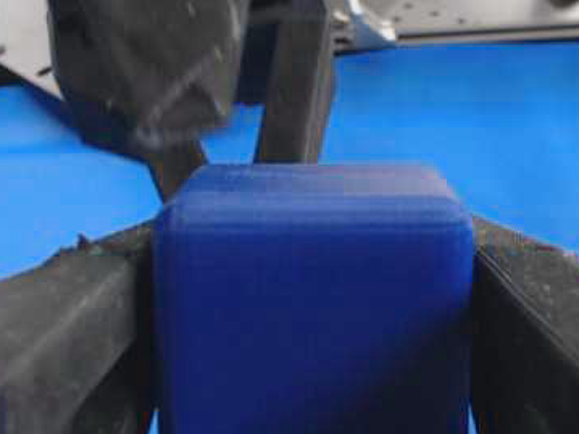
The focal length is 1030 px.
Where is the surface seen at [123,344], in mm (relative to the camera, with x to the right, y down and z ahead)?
(-22, 17, 137)

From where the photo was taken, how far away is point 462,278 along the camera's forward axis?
0.467ft

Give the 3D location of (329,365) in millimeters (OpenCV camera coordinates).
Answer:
(6, 21, 148)

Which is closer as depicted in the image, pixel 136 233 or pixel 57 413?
pixel 57 413

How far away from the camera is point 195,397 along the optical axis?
0.489 ft

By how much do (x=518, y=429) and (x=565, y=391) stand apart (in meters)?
0.028

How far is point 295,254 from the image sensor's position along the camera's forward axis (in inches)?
5.61

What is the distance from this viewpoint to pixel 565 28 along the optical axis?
66.2cm

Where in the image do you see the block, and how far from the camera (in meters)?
(313, 326), 0.146 meters

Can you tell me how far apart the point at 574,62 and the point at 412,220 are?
0.533 metres

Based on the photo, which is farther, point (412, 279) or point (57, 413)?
point (412, 279)

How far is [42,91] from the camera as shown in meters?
0.615

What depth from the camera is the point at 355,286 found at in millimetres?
144

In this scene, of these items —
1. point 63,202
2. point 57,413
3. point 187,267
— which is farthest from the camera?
point 63,202

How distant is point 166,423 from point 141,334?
1.6 cm

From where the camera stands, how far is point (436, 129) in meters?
0.614

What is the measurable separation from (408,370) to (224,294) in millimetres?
28

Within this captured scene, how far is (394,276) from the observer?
0.143m
